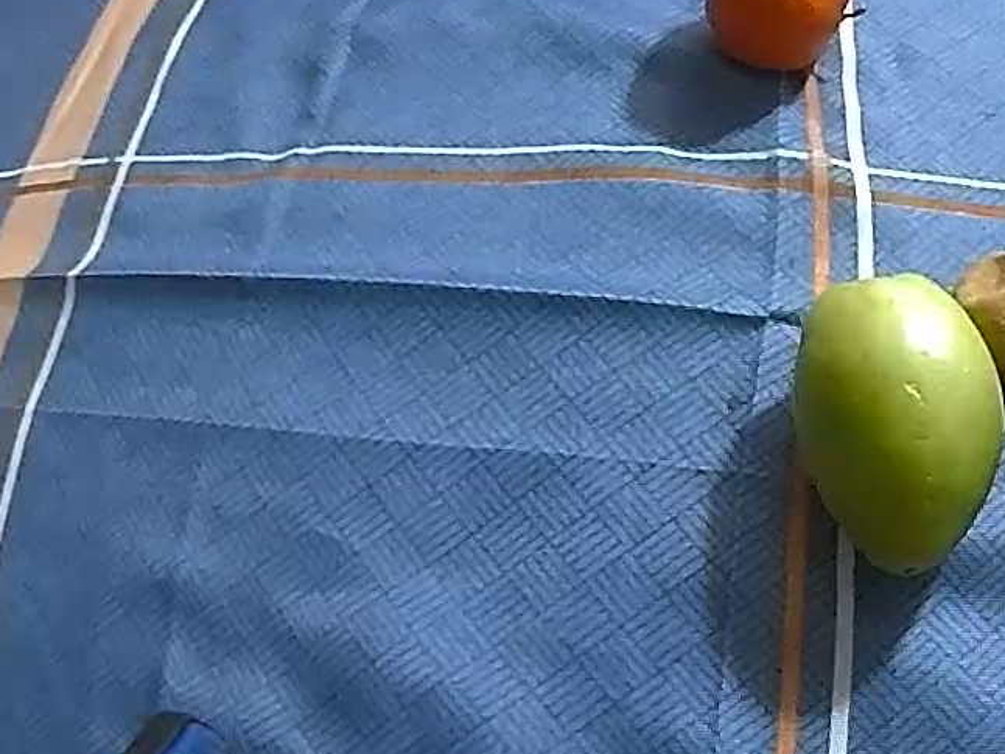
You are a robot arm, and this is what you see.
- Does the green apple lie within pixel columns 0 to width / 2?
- no
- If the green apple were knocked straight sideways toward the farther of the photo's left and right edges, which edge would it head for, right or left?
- left
